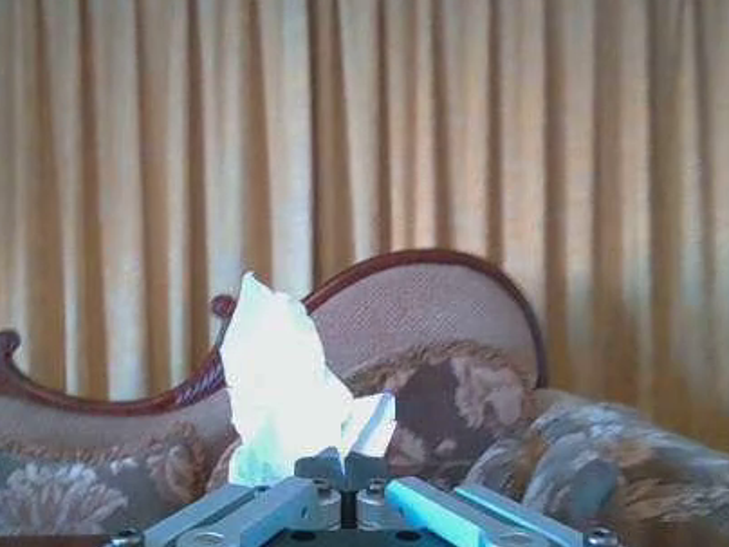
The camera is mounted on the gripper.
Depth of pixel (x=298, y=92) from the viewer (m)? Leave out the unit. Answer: 2.28
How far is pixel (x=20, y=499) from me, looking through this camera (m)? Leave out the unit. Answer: 1.42
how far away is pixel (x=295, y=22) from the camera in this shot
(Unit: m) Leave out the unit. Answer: 2.30
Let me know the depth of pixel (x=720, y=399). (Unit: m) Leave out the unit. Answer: 2.48
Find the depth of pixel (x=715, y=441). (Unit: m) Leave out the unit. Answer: 2.45
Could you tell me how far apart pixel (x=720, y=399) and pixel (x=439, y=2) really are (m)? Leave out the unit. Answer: 1.64
